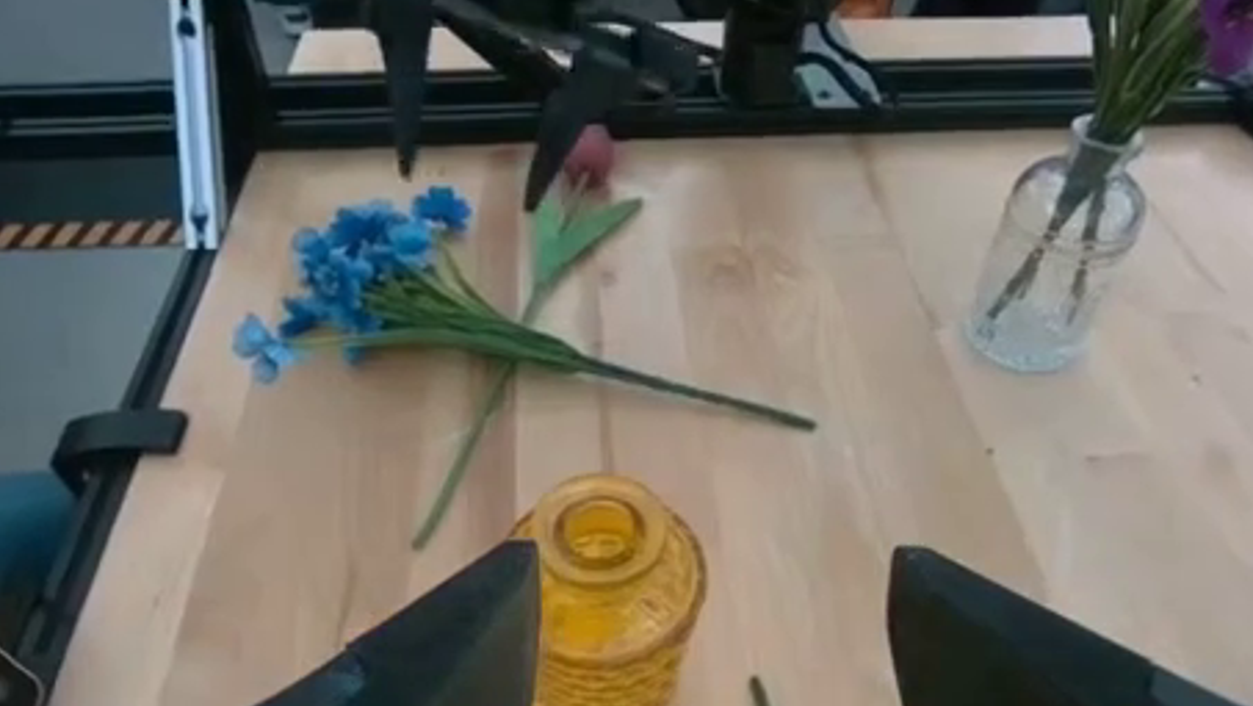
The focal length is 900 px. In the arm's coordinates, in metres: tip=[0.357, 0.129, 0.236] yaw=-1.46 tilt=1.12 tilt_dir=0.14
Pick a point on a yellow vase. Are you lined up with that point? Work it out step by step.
Yellow vase: at (620, 557)
Spot straight below the gripper: below the picture
Gap right in the picture ≈ -0.024 m
Gap up in the picture ≈ 0.103 m
Picture right, in the arm's axes = (cos(yaw), sin(yaw)) = (cos(-1.46), sin(-1.46)) = (0.111, -0.994)
Picture up, in the arm's axes = (-sin(yaw), cos(yaw)) = (0.994, 0.111)
Move = gap right × picture right + gap up × picture up = -0.024 × (0.111, -0.994) + 0.103 × (0.994, 0.111) = (0.100, 0.035) m
New position = tip + move = (0.357, 0.129) + (0.100, 0.035) = (0.457, 0.164) m
Length of the move = √(0.100² + 0.035²) = 0.106 m
Lined up (within 0.02 m)? 0.106 ≥ 0.02, so no
